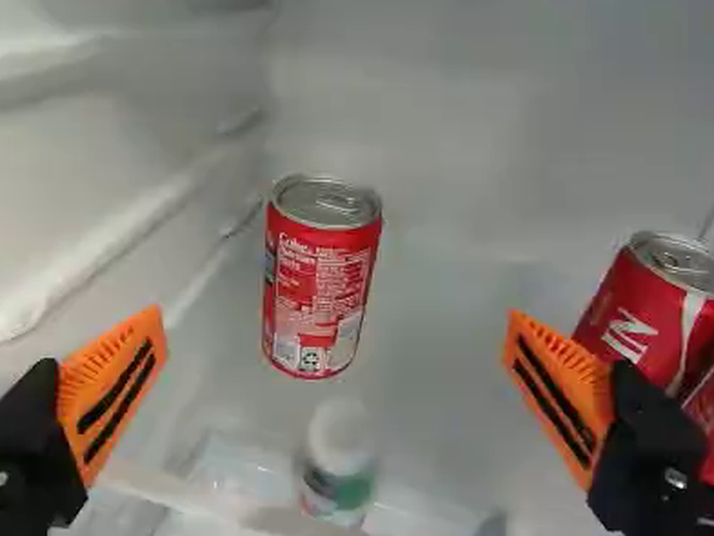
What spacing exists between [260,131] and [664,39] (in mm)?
302

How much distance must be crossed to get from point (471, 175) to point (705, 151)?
168 mm

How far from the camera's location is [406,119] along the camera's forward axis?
13.87 inches

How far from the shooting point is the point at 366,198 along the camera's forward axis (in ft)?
0.71

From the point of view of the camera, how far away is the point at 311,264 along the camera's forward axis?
20.2 centimetres

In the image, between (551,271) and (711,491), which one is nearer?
(711,491)

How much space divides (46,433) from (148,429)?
19.4 centimetres

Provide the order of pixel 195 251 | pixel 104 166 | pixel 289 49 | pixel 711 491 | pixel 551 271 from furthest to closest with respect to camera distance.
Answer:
pixel 551 271, pixel 289 49, pixel 195 251, pixel 104 166, pixel 711 491

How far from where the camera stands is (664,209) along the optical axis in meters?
0.35

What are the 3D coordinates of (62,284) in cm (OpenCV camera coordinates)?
(-12.4, 0.7, 17.6)

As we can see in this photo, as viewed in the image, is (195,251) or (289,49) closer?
(195,251)

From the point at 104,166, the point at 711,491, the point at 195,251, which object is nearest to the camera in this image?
the point at 711,491

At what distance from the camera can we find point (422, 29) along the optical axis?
31.5 cm

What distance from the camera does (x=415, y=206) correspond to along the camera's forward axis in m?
0.39

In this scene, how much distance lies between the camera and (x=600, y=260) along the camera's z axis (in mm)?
384

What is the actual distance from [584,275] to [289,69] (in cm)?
31.1

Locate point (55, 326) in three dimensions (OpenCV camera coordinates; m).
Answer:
(-0.130, 0.025, 0.182)

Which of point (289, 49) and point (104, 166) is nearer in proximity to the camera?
point (104, 166)

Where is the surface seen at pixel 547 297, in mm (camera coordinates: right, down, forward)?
(175, 26, 410)

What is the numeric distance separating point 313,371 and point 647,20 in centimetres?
32.0

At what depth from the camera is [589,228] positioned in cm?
37.3

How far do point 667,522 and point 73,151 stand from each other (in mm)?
221

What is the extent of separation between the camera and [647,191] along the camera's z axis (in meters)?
0.35
